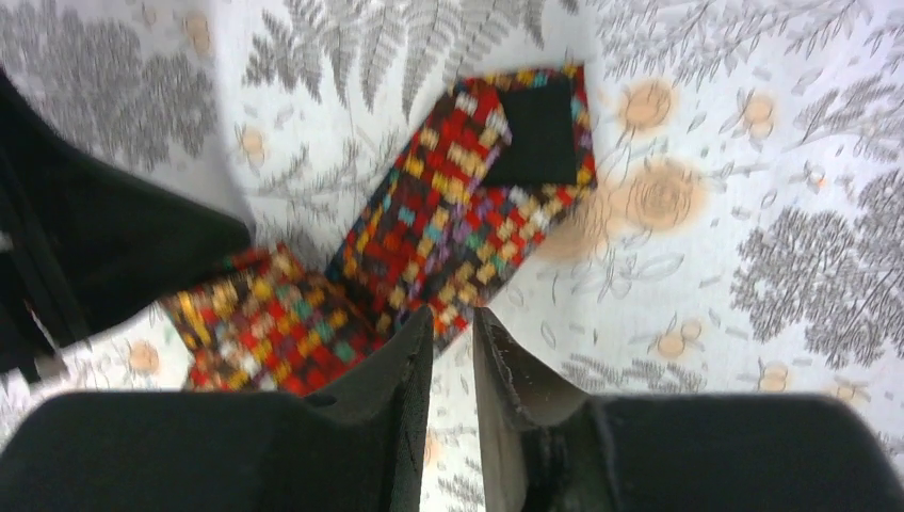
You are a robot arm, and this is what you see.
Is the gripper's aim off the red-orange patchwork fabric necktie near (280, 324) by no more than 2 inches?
Nope.
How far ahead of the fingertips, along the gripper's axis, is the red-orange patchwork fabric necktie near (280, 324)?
Approximately 1.5 centimeters.
